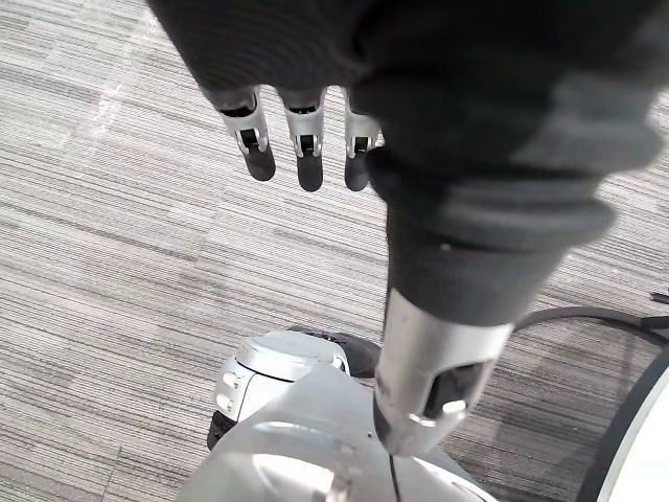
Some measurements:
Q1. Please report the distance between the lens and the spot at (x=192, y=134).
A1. Roughly 59.4 cm

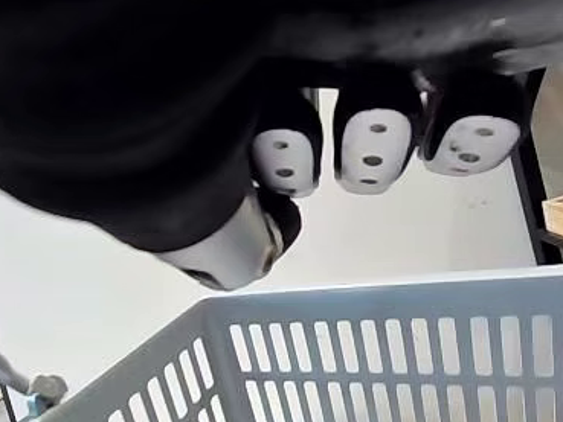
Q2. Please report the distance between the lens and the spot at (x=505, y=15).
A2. Roughly 6.5 cm

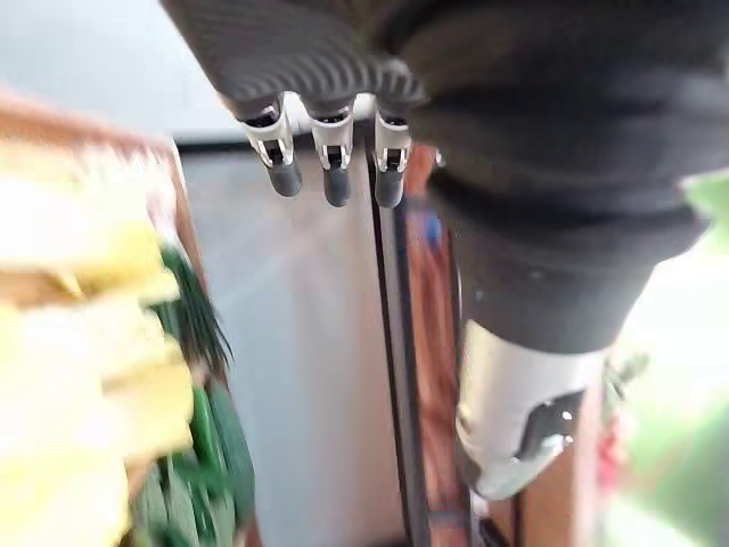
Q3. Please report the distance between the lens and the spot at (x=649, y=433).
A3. Roughly 24.1 cm

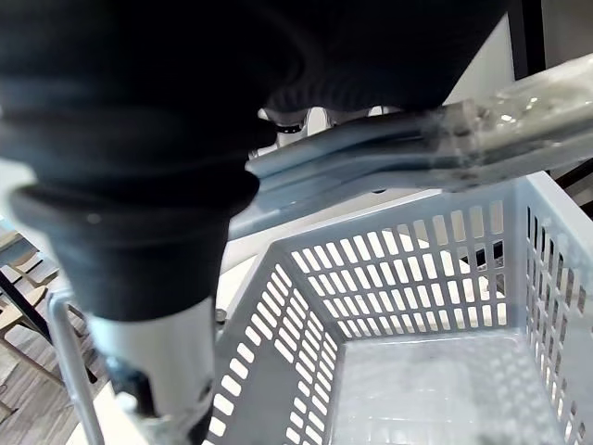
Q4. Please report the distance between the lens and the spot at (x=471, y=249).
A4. Roughly 27.1 cm

